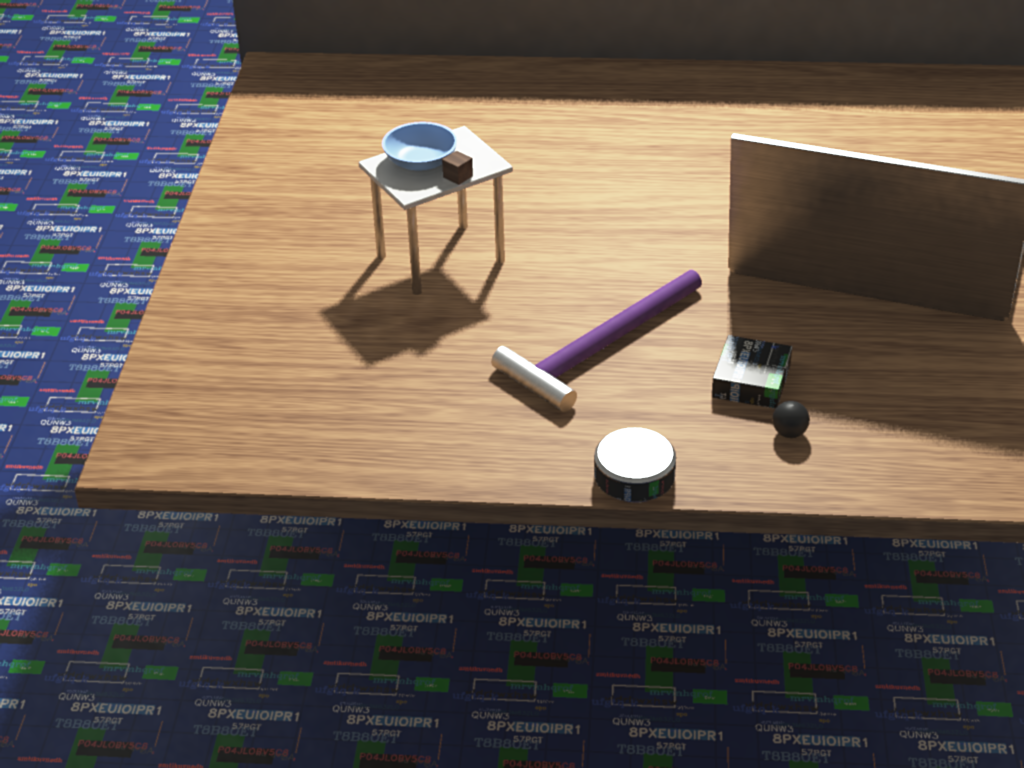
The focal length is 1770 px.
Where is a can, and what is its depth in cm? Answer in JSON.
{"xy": [634, 465], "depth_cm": 181.5}
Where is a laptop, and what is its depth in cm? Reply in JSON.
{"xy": [875, 226], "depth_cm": 200.0}
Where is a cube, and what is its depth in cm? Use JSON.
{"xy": [457, 167], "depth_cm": 203.1}
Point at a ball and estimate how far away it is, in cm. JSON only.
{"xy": [791, 419], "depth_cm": 186.9}
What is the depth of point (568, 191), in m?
2.278
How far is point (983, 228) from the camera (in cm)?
195.1
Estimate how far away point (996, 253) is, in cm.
197.2
